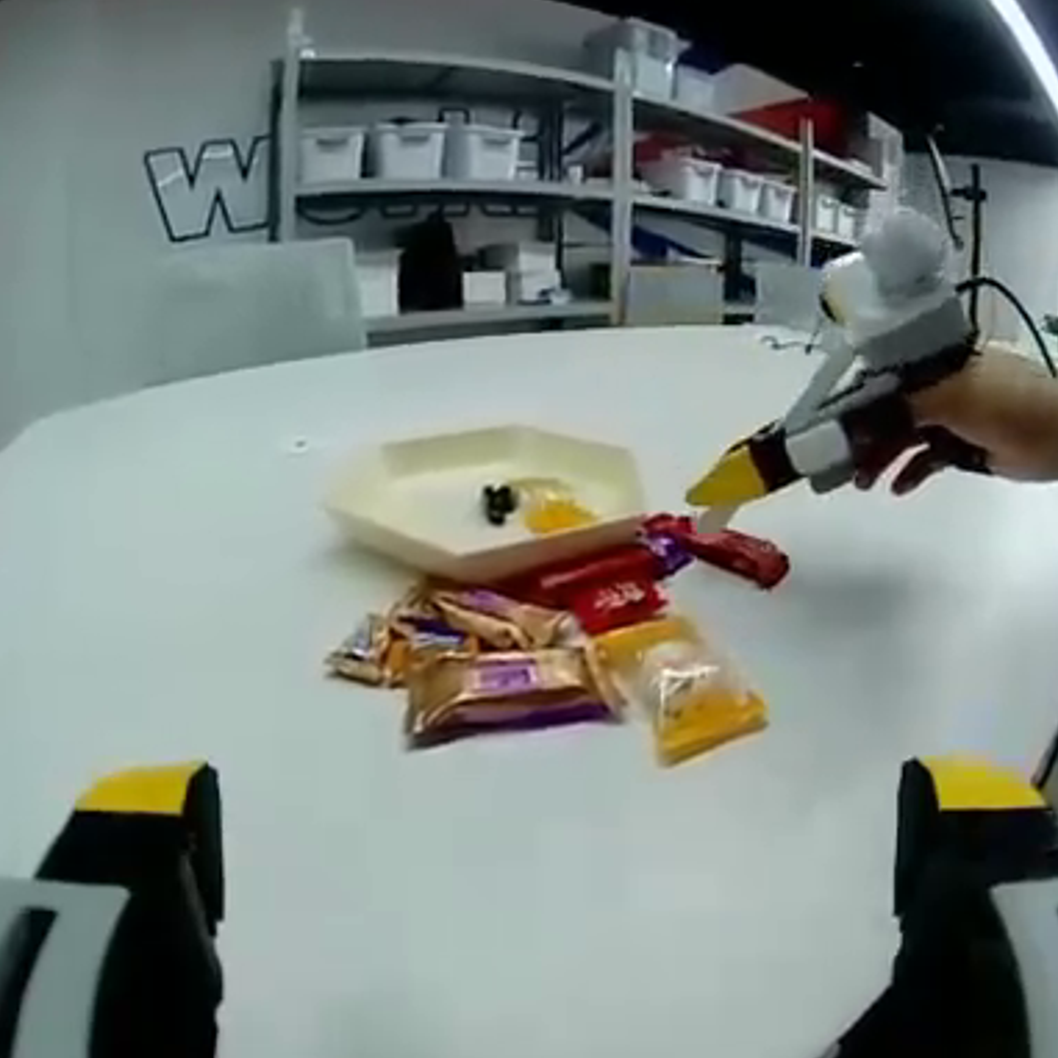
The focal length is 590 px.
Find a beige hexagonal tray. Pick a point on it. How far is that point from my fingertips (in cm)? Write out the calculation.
Where the fingertips would meet: at (544, 740), depth ~ 12.4 cm
Beige hexagonal tray: at (404, 498), depth ~ 42.3 cm
Ahead = object depth - fingertip depth = 42.3 - 12.4 = 29.9 cm
Right of the fingertips ~ -10.9 cm
Down from the fingertips ~ -6.3 cm
Straight-line distance = sqrt(ahead**2 + right**2 + down**2) = sqrt(29.9**2 + (-10.9)**2 + (-6.3)**2) = 32.4 cm
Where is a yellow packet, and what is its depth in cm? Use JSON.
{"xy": [698, 703], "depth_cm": 22.3}
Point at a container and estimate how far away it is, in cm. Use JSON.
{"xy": [409, 148], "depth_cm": 193.0}
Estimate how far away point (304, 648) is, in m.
0.267
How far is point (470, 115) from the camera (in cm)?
240.5
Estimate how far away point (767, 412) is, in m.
0.698
